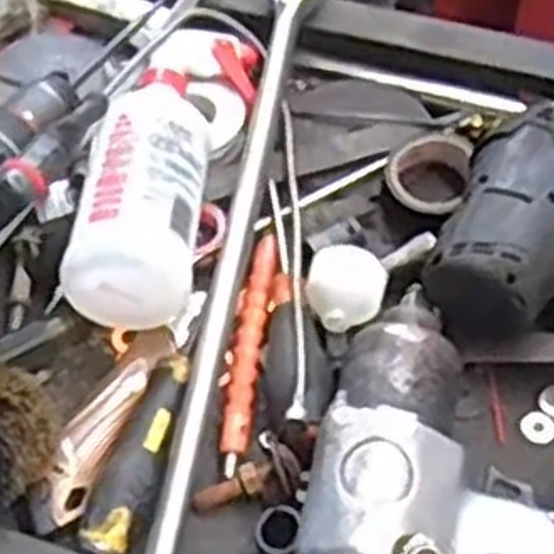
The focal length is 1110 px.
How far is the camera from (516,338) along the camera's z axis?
0.614 meters

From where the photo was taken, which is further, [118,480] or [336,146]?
[336,146]

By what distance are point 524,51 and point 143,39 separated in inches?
9.90

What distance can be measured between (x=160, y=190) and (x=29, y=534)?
194 millimetres

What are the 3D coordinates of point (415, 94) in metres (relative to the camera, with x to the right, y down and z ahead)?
(0.094, -0.123, 0.756)

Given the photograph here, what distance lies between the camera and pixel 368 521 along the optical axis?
1.673 feet

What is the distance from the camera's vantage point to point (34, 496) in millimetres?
567

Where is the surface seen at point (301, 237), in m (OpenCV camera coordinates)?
(0.014, -0.024, 0.662)

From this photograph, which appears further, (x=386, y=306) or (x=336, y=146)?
(x=336, y=146)

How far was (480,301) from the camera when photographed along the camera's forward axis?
61.2cm

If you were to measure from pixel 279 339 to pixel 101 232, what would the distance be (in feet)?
0.375

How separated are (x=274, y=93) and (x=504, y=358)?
8.91 inches

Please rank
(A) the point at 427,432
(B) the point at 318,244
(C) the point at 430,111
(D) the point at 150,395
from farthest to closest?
(C) the point at 430,111 > (B) the point at 318,244 > (D) the point at 150,395 > (A) the point at 427,432

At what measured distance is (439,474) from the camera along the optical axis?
1.731 feet

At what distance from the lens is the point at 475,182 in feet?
2.062

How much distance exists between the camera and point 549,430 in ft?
1.991

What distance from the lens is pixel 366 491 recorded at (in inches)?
20.39

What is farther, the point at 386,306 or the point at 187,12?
the point at 187,12

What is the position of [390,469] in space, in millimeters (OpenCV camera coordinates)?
(53, 90, 525)

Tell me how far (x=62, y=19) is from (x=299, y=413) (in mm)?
379

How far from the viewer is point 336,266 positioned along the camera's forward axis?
0.634 meters

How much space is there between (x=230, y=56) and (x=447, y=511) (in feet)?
1.175

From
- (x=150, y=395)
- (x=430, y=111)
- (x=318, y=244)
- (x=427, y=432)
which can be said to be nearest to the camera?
(x=427, y=432)
